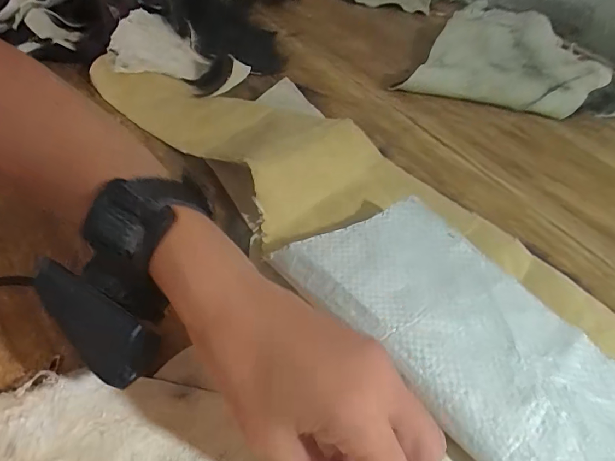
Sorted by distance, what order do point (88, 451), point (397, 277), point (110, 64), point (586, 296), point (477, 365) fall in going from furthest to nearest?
1. point (110, 64)
2. point (586, 296)
3. point (397, 277)
4. point (477, 365)
5. point (88, 451)

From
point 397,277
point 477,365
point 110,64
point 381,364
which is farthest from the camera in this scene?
point 110,64

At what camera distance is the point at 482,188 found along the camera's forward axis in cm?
36.3

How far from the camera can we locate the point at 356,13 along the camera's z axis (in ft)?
1.849

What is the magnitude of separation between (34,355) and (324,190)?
8.46 inches

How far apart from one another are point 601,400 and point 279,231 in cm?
20.7

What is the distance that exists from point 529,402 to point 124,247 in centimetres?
20.8

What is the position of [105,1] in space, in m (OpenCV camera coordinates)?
(-0.188, -0.213, 0.383)

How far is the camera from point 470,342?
237 mm

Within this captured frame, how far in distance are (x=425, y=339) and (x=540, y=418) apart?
0.205 ft

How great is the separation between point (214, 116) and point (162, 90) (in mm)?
70

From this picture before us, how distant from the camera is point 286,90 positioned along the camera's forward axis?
393 mm

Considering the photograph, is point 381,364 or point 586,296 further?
point 586,296

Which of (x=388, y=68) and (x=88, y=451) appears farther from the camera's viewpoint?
(x=388, y=68)

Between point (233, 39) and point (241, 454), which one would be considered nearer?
point (241, 454)

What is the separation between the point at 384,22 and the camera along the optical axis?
559 millimetres

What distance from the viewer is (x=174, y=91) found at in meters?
0.391

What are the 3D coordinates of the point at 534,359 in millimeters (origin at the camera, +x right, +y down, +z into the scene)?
(124, 70, 238)

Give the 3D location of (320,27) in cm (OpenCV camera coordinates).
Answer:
(1.4, -24.1, 50.0)

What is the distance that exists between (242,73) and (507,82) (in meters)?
0.267

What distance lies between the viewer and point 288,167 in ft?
1.020

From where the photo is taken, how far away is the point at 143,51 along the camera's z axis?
38.6cm

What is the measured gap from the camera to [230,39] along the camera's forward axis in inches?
15.83
